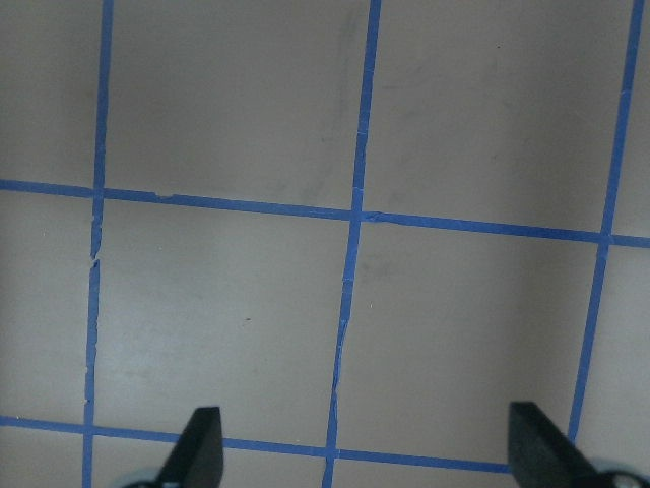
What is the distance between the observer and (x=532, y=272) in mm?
452

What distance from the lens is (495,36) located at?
0.427m

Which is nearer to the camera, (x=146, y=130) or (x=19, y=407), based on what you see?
(x=146, y=130)

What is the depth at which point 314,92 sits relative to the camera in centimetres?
43.5

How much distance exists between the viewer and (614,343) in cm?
45.8

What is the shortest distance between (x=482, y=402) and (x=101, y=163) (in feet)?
1.428

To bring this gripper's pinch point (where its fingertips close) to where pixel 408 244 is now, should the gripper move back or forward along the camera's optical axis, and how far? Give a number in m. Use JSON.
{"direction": "forward", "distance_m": 0.289}

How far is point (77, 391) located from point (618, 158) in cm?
56.8

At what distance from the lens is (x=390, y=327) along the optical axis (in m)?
0.459

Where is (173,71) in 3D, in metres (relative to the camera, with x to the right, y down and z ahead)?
(-0.141, -0.160, 0.434)

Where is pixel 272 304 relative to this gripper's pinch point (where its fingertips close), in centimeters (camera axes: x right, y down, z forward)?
(-6.4, -0.1, 29.7)

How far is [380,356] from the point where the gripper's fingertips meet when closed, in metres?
0.309

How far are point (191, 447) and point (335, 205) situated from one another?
1.119 ft

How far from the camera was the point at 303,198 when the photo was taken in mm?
446

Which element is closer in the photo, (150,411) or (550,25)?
(550,25)

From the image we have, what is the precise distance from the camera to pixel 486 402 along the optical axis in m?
0.467

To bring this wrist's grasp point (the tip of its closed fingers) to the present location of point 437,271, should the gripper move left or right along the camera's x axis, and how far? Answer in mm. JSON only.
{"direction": "right", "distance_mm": 94}

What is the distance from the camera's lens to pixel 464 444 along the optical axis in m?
0.472

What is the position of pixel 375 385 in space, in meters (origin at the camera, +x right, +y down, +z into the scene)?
(0.049, 0.138, 0.466)

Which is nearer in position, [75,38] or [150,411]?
[75,38]

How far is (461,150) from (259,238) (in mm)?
207

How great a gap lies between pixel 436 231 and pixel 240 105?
21.8 centimetres

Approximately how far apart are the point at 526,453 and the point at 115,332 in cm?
42.2

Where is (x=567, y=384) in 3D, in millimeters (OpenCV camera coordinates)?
(238, 137, 463)

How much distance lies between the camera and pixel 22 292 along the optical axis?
458 millimetres
